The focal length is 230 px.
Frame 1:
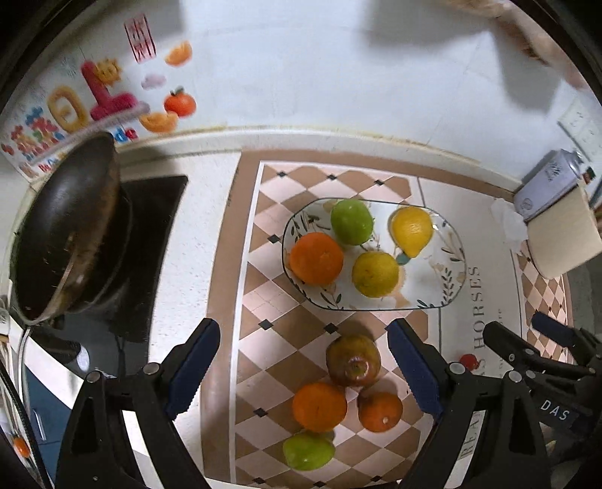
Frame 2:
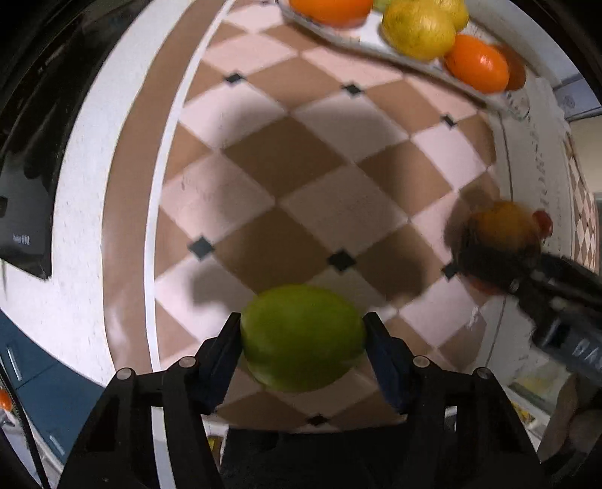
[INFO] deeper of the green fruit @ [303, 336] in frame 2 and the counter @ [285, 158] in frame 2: counter
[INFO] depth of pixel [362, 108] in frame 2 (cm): 12.0
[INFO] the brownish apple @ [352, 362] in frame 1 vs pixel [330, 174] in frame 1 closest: brownish apple @ [352, 362] in frame 1
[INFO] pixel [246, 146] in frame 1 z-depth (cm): 38.0
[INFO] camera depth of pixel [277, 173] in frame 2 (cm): 11.9
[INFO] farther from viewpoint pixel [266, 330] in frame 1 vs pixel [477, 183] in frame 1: pixel [477, 183] in frame 1
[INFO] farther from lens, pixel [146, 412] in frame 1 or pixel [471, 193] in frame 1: pixel [471, 193] in frame 1
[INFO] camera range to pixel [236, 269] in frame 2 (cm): 12.1
